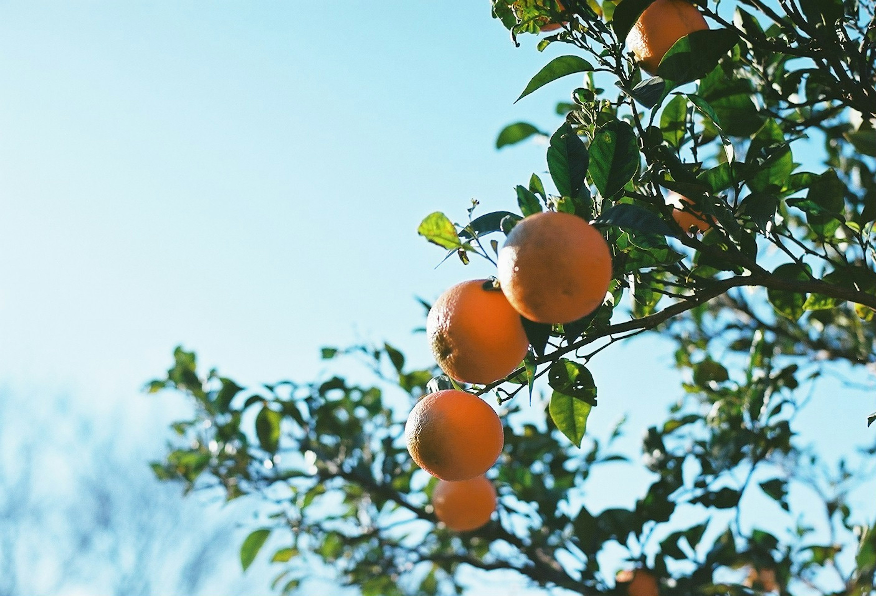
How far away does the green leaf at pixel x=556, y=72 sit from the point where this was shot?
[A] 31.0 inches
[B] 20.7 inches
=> A
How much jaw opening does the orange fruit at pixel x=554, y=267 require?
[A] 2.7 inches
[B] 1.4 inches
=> A
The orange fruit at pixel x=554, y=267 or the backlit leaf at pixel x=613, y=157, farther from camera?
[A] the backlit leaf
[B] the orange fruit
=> A
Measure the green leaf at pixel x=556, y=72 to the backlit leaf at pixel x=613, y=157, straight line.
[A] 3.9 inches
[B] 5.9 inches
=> A
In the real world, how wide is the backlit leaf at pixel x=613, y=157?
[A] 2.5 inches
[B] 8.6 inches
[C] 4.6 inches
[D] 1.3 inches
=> D
